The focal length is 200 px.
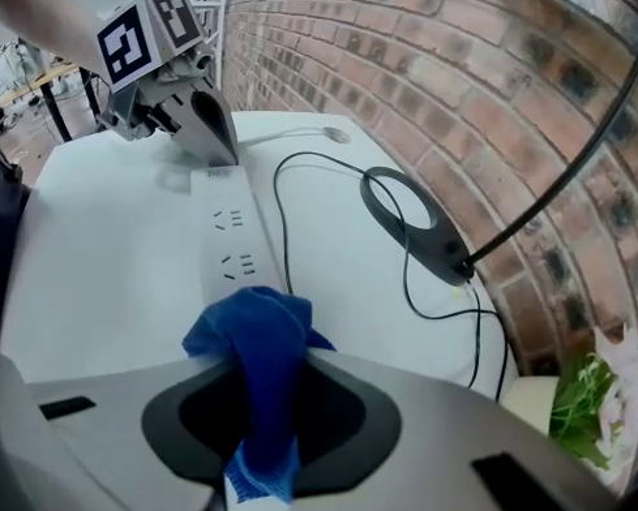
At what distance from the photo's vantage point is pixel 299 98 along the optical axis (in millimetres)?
529

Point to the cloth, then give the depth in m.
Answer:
(255, 336), 0.089 m

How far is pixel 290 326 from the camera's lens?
9.7cm

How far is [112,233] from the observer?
0.123 meters

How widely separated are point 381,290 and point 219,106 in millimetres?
269

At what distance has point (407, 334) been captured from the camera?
191mm

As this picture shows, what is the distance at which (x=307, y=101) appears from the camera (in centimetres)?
50.4

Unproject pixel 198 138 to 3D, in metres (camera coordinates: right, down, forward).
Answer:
(-0.116, -0.118, 0.153)

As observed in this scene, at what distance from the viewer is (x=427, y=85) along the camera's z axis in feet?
0.827

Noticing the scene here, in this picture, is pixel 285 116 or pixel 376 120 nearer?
pixel 285 116

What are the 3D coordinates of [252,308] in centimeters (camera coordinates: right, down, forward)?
(-3.4, 2.8, 9.6)

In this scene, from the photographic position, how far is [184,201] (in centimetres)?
16.8

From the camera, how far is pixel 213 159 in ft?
0.592

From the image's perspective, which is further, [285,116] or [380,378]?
[285,116]

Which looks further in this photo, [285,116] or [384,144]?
[384,144]

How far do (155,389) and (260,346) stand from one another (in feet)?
0.161

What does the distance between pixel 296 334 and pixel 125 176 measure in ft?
0.847

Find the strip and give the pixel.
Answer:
[232,244]

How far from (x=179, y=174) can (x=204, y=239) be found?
0.113m
